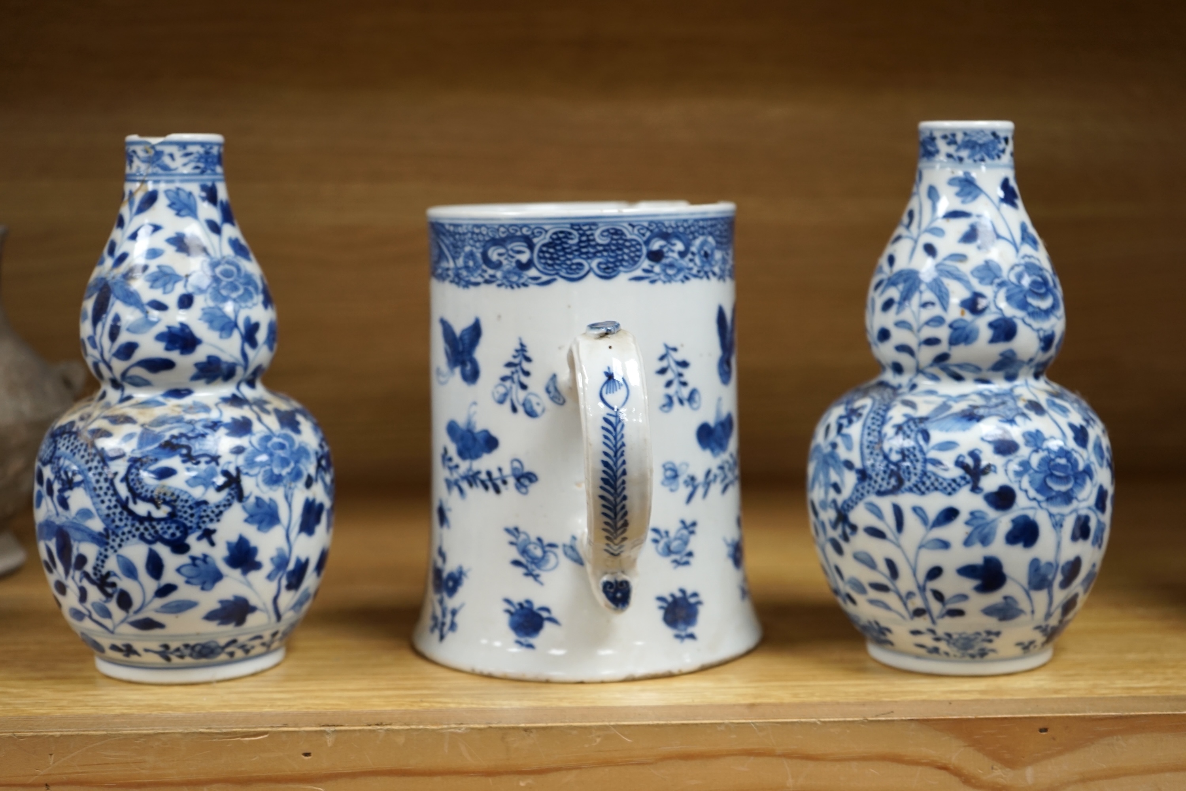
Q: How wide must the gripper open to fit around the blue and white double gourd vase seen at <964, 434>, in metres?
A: approximately 0.111 metres
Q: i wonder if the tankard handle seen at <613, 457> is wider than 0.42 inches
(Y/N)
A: Y
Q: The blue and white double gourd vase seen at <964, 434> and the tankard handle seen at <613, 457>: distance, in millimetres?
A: approximately 137 millimetres
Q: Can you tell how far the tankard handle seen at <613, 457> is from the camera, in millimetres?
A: approximately 751 millimetres
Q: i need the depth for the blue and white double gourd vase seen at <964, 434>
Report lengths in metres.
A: approximately 0.782 metres
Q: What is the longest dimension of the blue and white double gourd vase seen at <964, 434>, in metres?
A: approximately 0.209 metres
